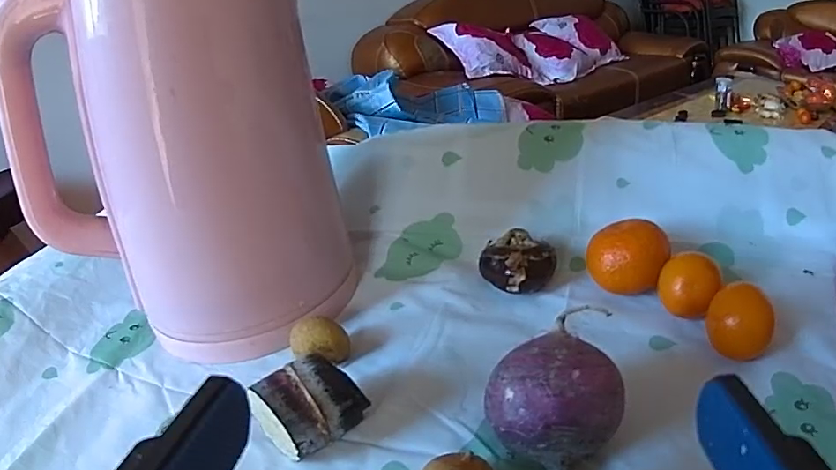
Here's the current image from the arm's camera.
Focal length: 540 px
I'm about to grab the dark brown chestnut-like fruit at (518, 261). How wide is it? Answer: About 40 mm
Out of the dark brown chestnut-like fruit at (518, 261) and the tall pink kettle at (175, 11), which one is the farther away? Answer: The dark brown chestnut-like fruit
